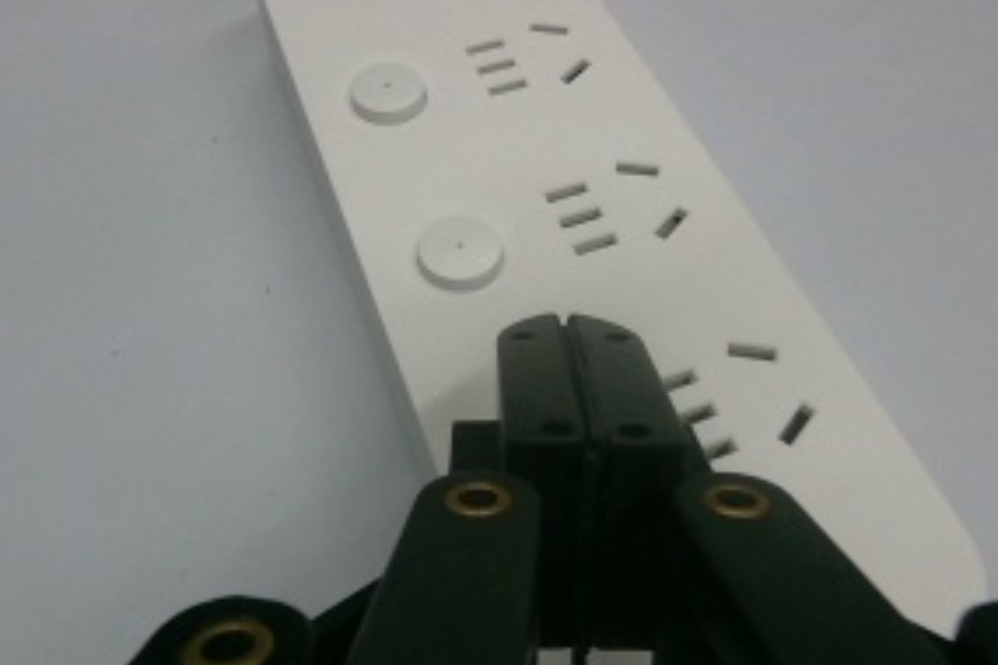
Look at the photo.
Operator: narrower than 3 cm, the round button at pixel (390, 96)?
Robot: yes
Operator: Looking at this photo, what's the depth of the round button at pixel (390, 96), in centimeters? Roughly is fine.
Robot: Roughly 14 cm.
